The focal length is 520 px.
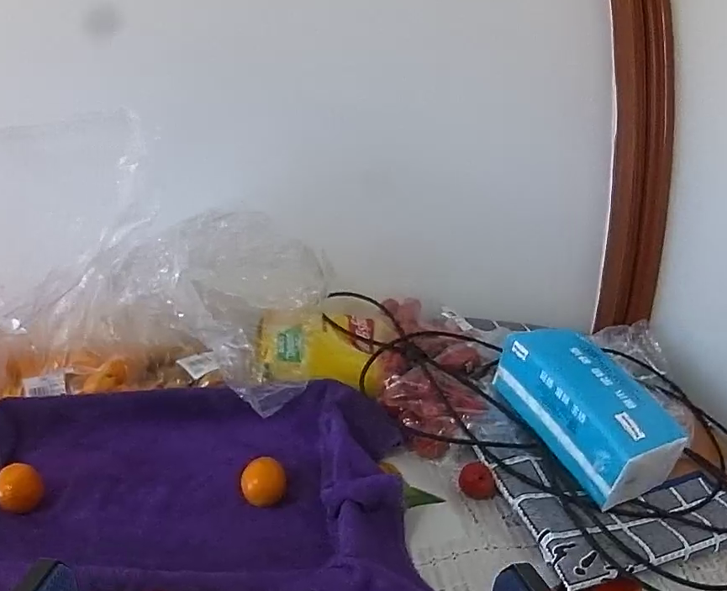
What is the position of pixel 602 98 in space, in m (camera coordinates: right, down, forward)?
(0.290, -0.251, 0.552)

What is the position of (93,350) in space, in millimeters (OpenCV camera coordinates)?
(-242, 41, 421)

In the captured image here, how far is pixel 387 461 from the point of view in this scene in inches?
15.56

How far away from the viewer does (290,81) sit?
0.493 meters

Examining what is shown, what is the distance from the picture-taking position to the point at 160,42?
1.479 ft

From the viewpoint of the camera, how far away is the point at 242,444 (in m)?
0.407

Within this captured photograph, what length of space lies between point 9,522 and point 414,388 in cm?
35.1

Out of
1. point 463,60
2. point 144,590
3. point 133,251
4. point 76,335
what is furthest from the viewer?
point 463,60

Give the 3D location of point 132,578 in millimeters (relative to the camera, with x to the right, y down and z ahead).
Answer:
(-128, 155, 236)

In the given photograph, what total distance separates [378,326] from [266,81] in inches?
10.76

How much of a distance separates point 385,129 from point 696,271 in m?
0.372

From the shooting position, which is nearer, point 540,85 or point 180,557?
point 180,557

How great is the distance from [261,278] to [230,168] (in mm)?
173

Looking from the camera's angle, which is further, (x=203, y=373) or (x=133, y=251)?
(x=203, y=373)

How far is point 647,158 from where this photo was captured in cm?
53.7

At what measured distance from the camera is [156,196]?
19.81 inches

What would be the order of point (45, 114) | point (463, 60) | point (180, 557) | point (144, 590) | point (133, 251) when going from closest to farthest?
point (144, 590)
point (180, 557)
point (133, 251)
point (45, 114)
point (463, 60)

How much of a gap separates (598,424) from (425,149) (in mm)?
334

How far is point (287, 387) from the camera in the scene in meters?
0.417

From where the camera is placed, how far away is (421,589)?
0.862 feet

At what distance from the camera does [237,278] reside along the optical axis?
401 mm

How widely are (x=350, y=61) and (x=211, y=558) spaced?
46.8cm

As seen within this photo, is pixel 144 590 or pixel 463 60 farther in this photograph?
pixel 463 60
